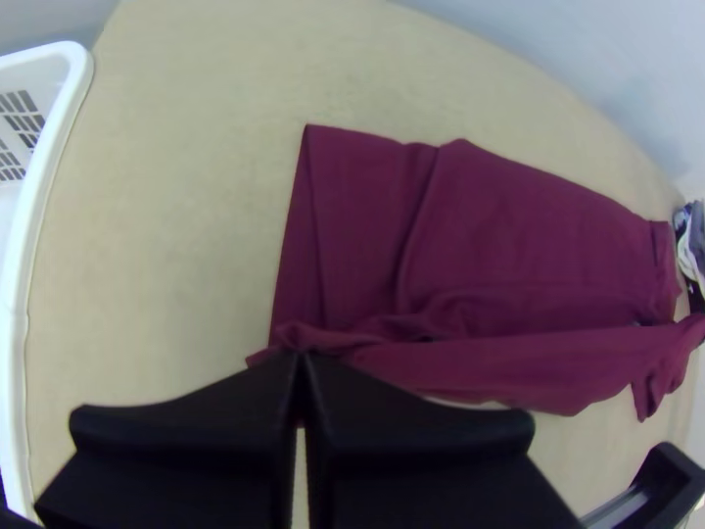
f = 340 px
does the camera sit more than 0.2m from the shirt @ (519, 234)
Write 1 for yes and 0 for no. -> 1
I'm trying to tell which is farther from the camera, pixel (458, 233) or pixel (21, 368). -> Pixel (458, 233), I'd say.
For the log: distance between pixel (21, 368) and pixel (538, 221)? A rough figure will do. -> About 0.41m.
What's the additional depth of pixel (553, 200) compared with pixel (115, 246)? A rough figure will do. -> by 0.11m
